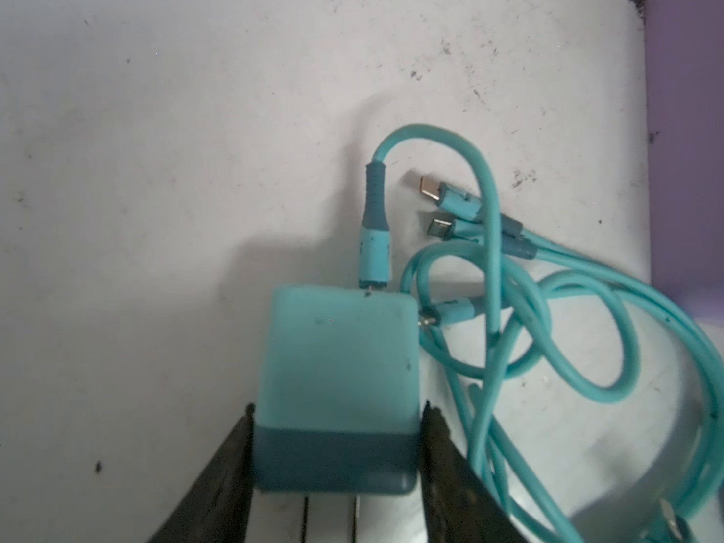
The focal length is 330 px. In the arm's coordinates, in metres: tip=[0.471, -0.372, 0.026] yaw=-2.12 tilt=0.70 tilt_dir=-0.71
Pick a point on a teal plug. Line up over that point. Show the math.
Teal plug: pixel (337, 352)
Going straight down, the gripper lands at: (332, 433)
Offset right in the image ≈ -0.001 m
Offset up in the image ≈ 0.021 m
Image right, in the arm's axes = (cos(yaw), sin(yaw)) = (cos(-2.12), sin(-2.12)) = (-0.522, -0.853)
Image up, in the arm's axes = (-sin(yaw), cos(yaw)) = (0.853, -0.522)
Move = offset right · image right + offset up · image up = -0.001 · (-0.522, -0.853) + 0.021 · (0.853, -0.522) = (0.018, -0.010) m
New position = tip + move = (0.471, -0.372) + (0.018, -0.010) = (0.489, -0.382) m
Distance to move = √(0.018² + (-0.010)²) = 0.021 m
Already lined up (within 0.02 m)? 0.021 ≥ 0.02, so no
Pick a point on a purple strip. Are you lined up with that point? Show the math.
Purple strip: pixel (721, 159)
Going straight down, the gripper lands at: (332, 433)
Offset right in the image ≈ 0.130 m
Offset up in the image ≈ 0.078 m
Image right, in the arm's axes = (cos(yaw), sin(yaw)) = (cos(-2.12), sin(-2.12)) = (-0.522, -0.853)
Image up, in the arm's axes = (-sin(yaw), cos(yaw)) = (0.853, -0.522)
Move = offset right · image right + offset up · image up = 0.130 · (-0.522, -0.853) + 0.078 · (0.853, -0.522) = (-0.001, -0.152) m
New position = tip + move = (0.471, -0.372) + (-0.001, -0.152) = (0.470, -0.524) m
Distance to move = √((-0.001)² + (-0.152)²) = 0.152 m
Lined up (within 0.02 m)? 0.152 ≥ 0.02, so no
